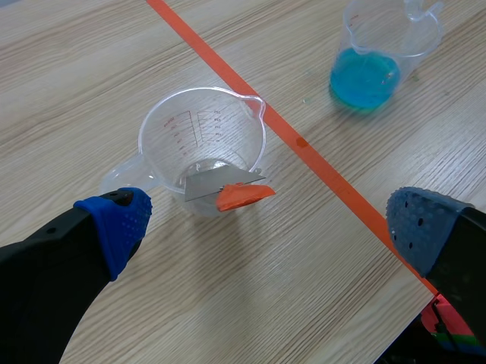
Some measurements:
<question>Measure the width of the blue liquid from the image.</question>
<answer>70mm</answer>
